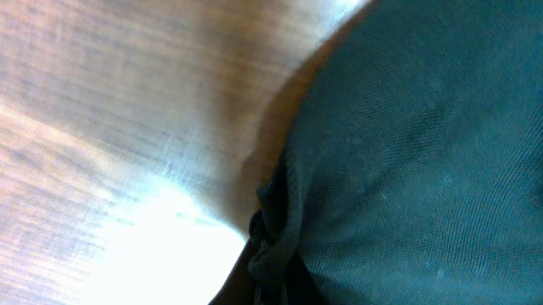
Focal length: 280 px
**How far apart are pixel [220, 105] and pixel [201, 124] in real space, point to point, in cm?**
0.8 centimeters

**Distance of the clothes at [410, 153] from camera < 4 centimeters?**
no

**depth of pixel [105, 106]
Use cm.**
8.0 centimeters

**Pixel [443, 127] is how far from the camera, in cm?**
8.0 centimeters

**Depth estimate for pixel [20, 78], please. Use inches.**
3.0 inches

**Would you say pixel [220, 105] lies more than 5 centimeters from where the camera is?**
yes

